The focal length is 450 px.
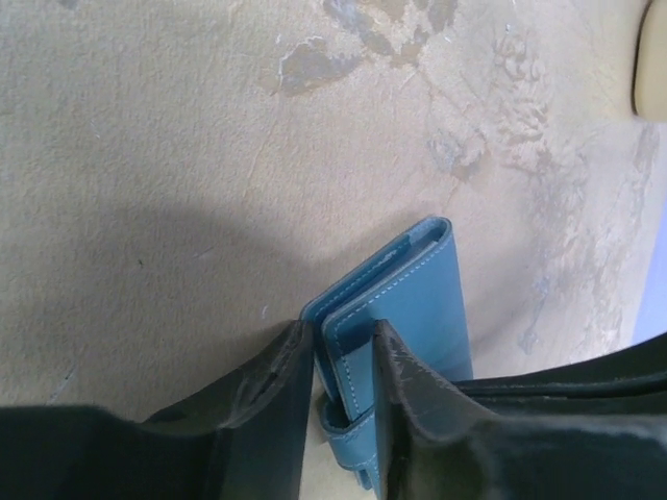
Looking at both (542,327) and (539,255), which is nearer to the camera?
(539,255)

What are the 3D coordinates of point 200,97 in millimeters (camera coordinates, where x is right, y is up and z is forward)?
(-33, 38, 115)

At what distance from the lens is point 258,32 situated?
0.122 m

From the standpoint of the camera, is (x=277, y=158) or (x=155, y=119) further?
(x=277, y=158)

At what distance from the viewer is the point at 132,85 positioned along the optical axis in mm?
104

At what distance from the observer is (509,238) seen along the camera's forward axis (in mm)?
248

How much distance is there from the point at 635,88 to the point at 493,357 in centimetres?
25.6

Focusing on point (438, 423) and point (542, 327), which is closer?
point (438, 423)

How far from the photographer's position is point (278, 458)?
0.085 meters

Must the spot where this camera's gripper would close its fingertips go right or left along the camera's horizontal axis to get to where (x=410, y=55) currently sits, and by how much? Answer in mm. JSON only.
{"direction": "right", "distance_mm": 25}

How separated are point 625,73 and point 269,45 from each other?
0.323 meters

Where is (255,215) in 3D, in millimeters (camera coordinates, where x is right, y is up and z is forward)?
(-22, 10, 133)

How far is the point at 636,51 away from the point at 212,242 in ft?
1.223

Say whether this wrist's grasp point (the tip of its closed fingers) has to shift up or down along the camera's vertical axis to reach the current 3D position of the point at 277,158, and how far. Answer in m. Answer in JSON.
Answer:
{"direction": "up", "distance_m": 0.053}

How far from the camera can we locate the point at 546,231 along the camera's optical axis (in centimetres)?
28.3

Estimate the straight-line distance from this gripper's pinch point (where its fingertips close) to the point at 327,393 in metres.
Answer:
0.030

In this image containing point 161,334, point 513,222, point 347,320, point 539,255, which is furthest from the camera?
point 539,255

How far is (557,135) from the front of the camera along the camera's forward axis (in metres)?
0.264

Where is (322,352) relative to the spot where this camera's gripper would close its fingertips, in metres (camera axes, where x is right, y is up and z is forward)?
(-0.006, -0.008, 0.004)

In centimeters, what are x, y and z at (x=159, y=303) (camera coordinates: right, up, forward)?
(-4.5, -1.4, 11.9)

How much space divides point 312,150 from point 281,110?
16mm

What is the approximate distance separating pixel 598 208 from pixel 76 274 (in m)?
0.367

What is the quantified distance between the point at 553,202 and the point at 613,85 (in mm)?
112

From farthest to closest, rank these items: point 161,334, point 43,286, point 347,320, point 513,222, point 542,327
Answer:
point 542,327 → point 513,222 → point 347,320 → point 161,334 → point 43,286

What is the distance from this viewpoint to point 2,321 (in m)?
0.097

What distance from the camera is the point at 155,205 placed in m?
0.113

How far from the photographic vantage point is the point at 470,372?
21.1cm
